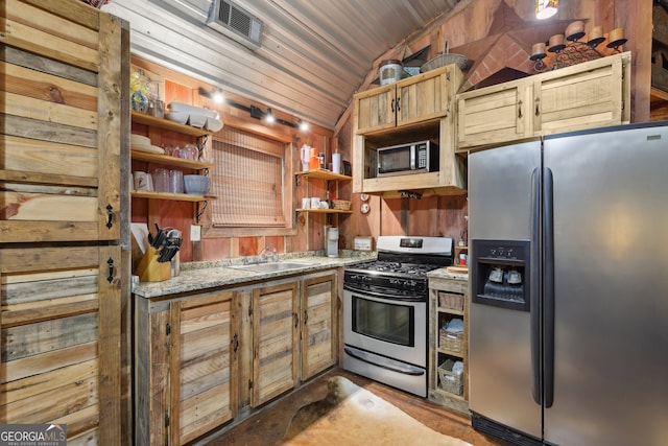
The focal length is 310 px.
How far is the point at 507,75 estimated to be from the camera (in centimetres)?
273

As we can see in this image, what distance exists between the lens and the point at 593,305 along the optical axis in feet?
5.47

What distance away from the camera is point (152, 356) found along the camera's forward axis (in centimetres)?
166

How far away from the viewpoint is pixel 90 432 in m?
1.50

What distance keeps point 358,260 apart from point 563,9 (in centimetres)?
268

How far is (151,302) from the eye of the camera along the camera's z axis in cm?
165

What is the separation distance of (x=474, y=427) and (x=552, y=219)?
4.82ft

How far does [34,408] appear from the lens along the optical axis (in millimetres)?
1361

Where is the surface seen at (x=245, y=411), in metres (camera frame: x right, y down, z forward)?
(-0.61, 1.30, 2.15)

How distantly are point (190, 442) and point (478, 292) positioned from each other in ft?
6.65

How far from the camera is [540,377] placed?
1817mm

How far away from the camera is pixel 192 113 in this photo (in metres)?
2.20

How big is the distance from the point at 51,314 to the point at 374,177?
2605 millimetres

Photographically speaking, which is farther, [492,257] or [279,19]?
[279,19]

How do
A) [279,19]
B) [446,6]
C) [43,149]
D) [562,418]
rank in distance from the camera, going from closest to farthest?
[43,149], [562,418], [279,19], [446,6]

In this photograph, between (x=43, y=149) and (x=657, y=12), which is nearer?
(x=43, y=149)

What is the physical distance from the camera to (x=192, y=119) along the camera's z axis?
86.9 inches

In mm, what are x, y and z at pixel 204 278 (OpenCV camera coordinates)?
(-849, 361, 2031)

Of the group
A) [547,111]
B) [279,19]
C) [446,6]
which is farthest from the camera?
[446,6]

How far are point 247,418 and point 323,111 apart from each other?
118 inches

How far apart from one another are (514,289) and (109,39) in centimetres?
268

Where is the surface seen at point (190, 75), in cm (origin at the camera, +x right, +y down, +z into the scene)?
(-110, -113, 239)

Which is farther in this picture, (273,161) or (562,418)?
(273,161)
